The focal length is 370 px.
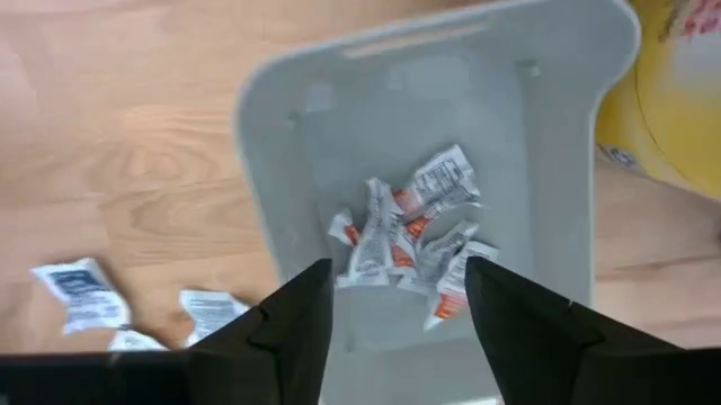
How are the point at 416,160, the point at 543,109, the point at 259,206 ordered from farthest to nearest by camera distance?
the point at 416,160, the point at 543,109, the point at 259,206

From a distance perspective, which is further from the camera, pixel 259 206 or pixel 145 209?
pixel 145 209

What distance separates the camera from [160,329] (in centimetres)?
24.0

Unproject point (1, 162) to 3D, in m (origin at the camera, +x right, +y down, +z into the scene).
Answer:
(-0.204, -0.025, 0.203)

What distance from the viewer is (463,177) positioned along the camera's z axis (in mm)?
206

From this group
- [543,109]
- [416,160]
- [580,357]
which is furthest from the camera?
[416,160]

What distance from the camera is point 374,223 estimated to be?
0.216 meters

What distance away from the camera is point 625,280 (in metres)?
0.233

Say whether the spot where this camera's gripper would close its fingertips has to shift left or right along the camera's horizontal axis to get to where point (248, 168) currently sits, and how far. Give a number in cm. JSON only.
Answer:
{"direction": "left", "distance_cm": 5.0}

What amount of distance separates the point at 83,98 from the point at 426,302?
0.228m

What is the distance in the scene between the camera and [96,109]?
19.5 cm

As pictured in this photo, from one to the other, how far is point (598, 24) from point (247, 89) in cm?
12.0

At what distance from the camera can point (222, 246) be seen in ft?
0.730

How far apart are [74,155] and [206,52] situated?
98mm

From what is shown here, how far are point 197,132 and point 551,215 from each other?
0.196m

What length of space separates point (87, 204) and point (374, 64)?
0.605 feet

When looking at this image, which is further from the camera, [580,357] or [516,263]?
[516,263]

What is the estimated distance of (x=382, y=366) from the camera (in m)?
0.247

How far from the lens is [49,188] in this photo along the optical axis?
20.9 centimetres

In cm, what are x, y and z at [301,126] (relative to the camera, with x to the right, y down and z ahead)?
(-3.4, -4.3, 19.9)

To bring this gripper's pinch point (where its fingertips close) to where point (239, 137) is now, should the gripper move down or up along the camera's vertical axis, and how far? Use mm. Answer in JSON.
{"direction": "up", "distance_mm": 42}

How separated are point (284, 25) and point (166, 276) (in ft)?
0.544

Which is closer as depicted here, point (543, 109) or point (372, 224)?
point (543, 109)

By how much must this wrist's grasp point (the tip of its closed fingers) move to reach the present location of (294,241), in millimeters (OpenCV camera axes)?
(-42, -3, 57)

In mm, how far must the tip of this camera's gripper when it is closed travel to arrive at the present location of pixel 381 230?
108

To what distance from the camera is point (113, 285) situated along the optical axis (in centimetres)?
22.9

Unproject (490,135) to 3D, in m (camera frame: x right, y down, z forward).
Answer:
(0.070, -0.039, 0.201)
